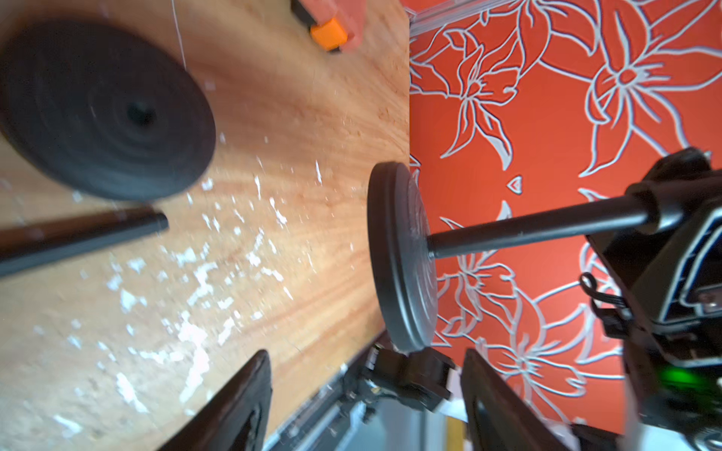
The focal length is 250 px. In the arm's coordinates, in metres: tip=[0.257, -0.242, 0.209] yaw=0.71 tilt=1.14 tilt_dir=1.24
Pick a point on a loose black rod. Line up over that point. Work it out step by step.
Loose black rod: at (81, 244)
Spot straight below the gripper: (134, 292)
Offset right in the picture ~ -0.031 m
Offset up in the picture ~ 0.036 m
Picture right, in the arm's axes = (cos(yaw), sin(yaw)) = (cos(0.71), sin(0.71)) = (0.758, 0.652)
Picture up, in the arm's axes = (-sin(yaw), cos(yaw)) = (-0.652, 0.758)
Move = offset right * picture right + offset up * picture up = -0.031 * (0.758, 0.652) + 0.036 * (-0.652, 0.758) = (-0.047, 0.007) m
Goal = tip + move = (0.257, -0.242) + (-0.047, 0.007) = (0.210, -0.235) m
Distance to move = sqrt((-0.047)**2 + 0.007**2) = 0.048 m
Lined up before moving (within 0.02 m)? 0.048 >= 0.02, so no
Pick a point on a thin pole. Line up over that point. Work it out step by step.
Thin pole: at (539, 226)
Spot straight below the gripper: (134, 292)
Offset right in the picture ~ 0.083 m
Offset up in the picture ~ 0.046 m
Picture right, in the arm's axes = (cos(yaw), sin(yaw)) = (cos(0.71), sin(0.71)) = (0.758, 0.652)
Picture up, in the arm's axes = (-sin(yaw), cos(yaw)) = (-0.652, 0.758)
Move = offset right * picture right + offset up * picture up = 0.083 * (0.758, 0.652) + 0.046 * (-0.652, 0.758) = (0.033, 0.089) m
Goal = tip + move = (0.257, -0.242) + (0.033, 0.089) = (0.290, -0.153) m
Distance to move = sqrt(0.033**2 + 0.089**2) = 0.095 m
Lined up before moving (within 0.02 m)? 0.095 >= 0.02, so no
